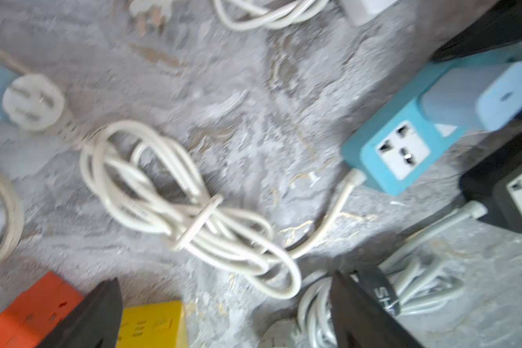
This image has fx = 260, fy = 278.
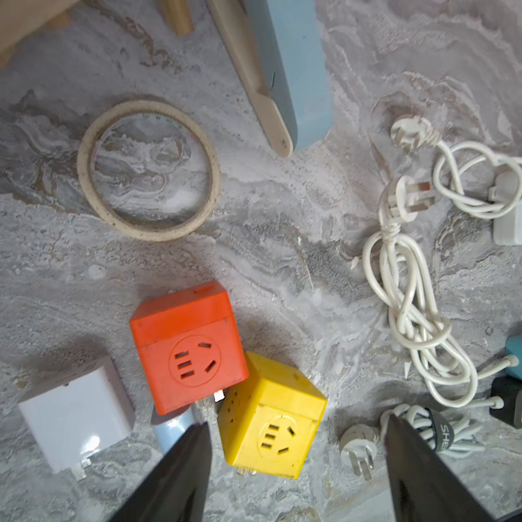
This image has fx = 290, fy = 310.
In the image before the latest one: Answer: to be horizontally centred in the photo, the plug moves right.
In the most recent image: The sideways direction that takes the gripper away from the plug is left.
